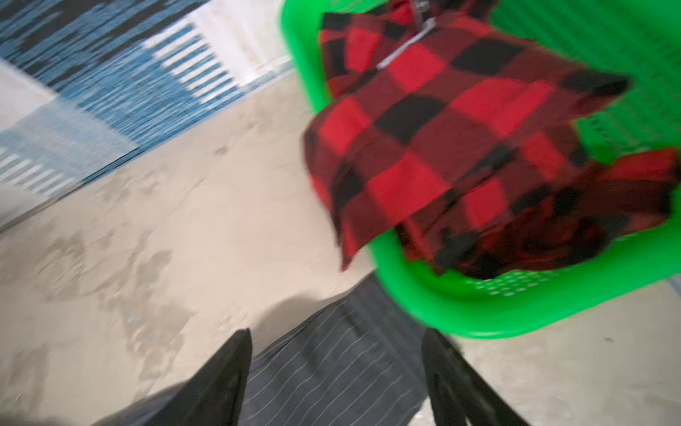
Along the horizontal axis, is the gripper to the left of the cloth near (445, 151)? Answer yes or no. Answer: yes
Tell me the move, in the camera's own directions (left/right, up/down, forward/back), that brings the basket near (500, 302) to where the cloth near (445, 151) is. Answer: 3.4 cm left, 8.5 cm up, 0.3 cm back
